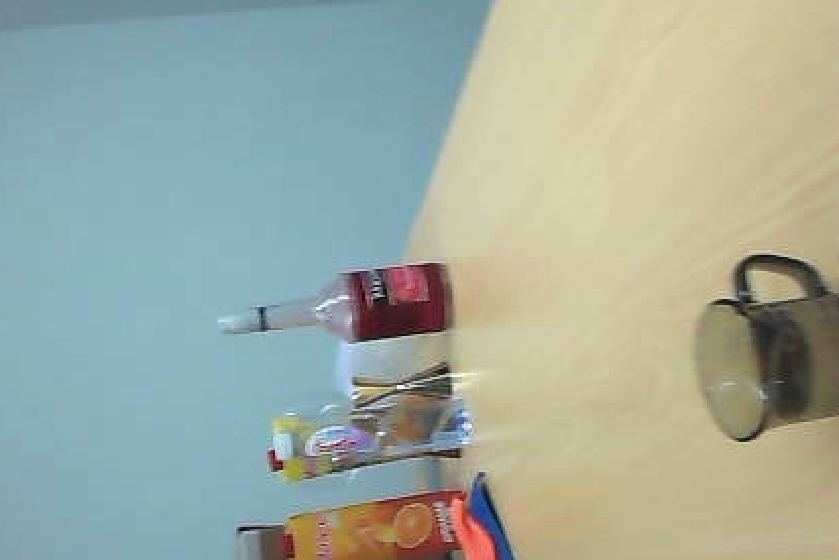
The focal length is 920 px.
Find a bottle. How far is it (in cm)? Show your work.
Pixel: (381, 302)
Endpoints: (218, 323), (448, 294)
Span in the image = sqrt((448 - 218)**2 + (323 - 294)**2) = 232 px
True span ~ 28.9 cm
Distance = focal length * true span / span in the image = 920 * 28.9 / 232 = 114.6 cm
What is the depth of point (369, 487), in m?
1.951
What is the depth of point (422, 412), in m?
1.201
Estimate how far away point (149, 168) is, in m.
2.547
